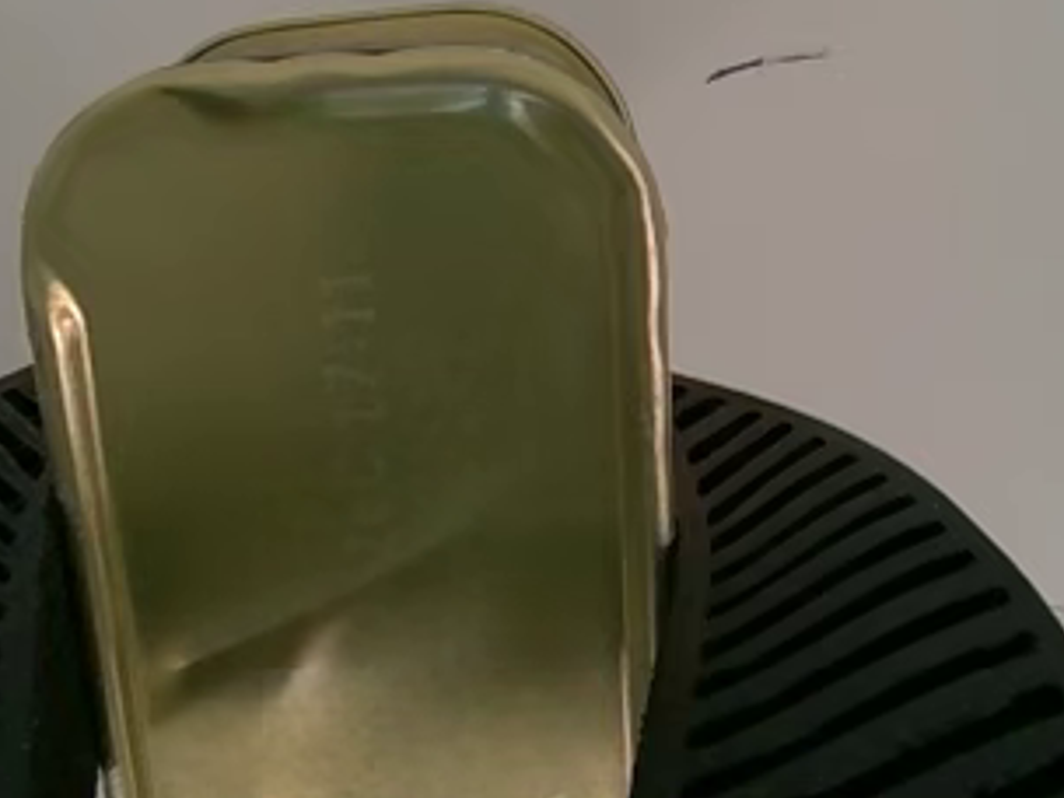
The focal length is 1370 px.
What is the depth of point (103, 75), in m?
0.249
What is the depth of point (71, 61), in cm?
24.9
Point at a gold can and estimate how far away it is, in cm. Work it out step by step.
Pixel: (351, 257)
Endpoints: (81, 572), (664, 538)
Apparent span = sqrt((664 - 81)^2 + (572 - 538)^2) = 584 px
True span: about 4.6 cm
Distance from the camera = focal length * true span / apparent span = 1370 * 4.6 / 584 = 10.8 cm
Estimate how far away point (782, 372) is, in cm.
24.9
